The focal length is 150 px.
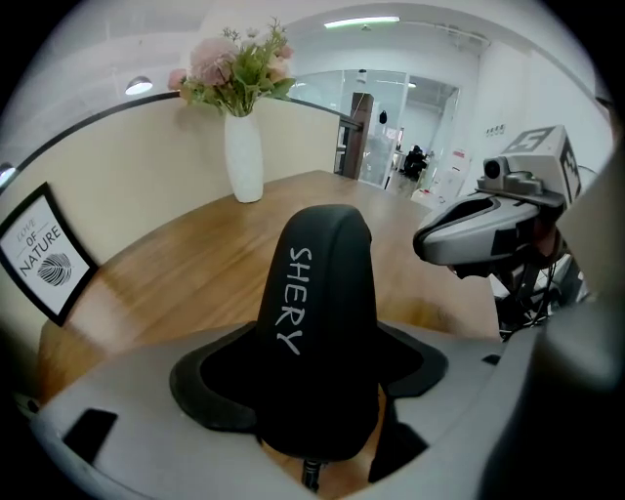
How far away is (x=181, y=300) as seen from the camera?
0.439ft

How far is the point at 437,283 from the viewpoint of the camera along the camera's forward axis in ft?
0.590

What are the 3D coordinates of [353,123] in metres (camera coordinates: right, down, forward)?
(0.292, -0.916, 0.862)

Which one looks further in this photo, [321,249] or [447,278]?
[447,278]

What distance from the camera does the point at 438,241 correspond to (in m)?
0.084

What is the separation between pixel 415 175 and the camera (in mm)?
3241

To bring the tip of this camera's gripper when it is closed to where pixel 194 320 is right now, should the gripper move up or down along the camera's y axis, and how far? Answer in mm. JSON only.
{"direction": "down", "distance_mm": 22}

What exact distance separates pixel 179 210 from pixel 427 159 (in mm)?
4752

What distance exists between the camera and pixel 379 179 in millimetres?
2806

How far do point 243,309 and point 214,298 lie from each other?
0.039 metres

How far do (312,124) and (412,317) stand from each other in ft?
2.197

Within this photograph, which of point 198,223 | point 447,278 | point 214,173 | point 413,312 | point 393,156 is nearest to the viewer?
point 413,312

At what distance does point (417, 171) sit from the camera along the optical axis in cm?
317.7

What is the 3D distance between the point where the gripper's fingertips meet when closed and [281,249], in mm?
62

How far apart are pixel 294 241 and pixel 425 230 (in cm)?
10.2

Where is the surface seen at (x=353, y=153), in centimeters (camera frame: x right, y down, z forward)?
(33.6, -80.1, 108.9)

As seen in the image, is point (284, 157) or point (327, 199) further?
point (284, 157)

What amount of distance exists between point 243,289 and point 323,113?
0.728 meters

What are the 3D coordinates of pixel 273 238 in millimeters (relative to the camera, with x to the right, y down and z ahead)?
(-61, -16, 225)

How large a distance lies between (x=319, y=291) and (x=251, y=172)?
28.7 cm

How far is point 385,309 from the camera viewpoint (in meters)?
0.151

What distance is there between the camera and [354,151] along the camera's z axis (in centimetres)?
108.4

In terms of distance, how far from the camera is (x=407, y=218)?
32.0 cm

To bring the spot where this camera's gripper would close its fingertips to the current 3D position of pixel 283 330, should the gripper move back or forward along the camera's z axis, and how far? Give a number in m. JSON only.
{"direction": "back", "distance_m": 0.026}

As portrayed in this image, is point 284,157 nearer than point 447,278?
No

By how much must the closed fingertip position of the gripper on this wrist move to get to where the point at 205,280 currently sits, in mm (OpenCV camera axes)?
(-142, -14, 48)

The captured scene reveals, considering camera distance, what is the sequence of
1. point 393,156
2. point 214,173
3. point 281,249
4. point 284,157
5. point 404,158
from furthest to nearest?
point 404,158
point 393,156
point 284,157
point 214,173
point 281,249
